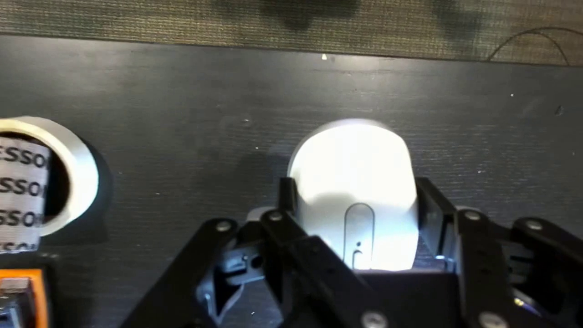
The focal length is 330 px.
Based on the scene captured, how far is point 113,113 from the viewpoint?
27.5 centimetres

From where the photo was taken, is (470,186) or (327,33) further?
(327,33)

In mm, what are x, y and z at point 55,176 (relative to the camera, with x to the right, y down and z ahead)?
(-196, 9, 275)

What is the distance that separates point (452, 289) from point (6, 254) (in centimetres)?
36.2

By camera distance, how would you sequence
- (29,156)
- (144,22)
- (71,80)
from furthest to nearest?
(144,22), (71,80), (29,156)

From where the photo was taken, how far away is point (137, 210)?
0.295 m

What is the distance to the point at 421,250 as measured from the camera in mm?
324

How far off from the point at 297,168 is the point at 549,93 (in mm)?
277

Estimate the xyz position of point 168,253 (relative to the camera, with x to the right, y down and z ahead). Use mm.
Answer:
(-115, 81, 306)

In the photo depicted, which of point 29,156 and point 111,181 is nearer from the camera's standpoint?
point 29,156

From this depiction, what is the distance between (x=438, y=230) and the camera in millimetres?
136

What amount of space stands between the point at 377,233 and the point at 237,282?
0.066 m

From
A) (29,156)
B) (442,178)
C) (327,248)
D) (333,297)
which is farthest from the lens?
(442,178)

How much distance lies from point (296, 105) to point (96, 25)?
0.904 metres

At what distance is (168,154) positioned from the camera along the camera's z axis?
0.286 metres

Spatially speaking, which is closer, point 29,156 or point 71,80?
point 29,156

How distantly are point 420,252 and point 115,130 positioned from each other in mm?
297

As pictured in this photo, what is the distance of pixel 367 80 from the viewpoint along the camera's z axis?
0.941ft

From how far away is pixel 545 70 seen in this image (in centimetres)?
29.6

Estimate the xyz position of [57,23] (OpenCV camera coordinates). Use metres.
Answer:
(-0.646, -0.388, 0.915)

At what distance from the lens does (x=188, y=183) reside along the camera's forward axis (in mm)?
293

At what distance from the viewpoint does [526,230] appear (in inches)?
4.49
